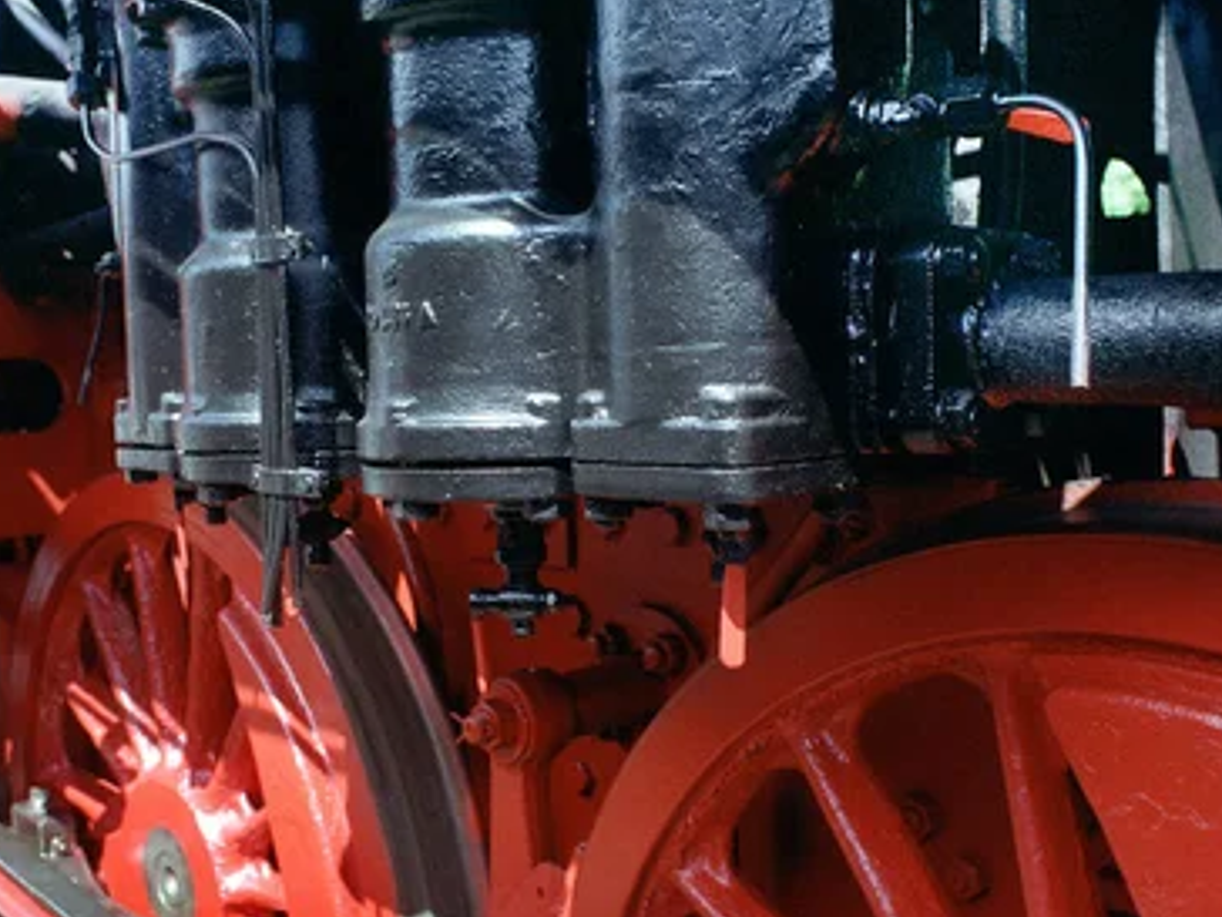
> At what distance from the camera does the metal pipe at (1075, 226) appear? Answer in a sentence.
The scene depth at the metal pipe at (1075, 226) is 1.46 metres.
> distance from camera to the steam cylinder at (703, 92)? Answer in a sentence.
The range from the camera to the steam cylinder at (703, 92) is 1.49 metres.
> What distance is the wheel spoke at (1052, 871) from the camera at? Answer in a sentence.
From the viewpoint of this photo, the wheel spoke at (1052, 871) is 1.68 metres away.
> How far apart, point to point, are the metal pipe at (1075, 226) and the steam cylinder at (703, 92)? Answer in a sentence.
The 3D distance between the metal pipe at (1075, 226) and the steam cylinder at (703, 92) comes to 0.33 metres.
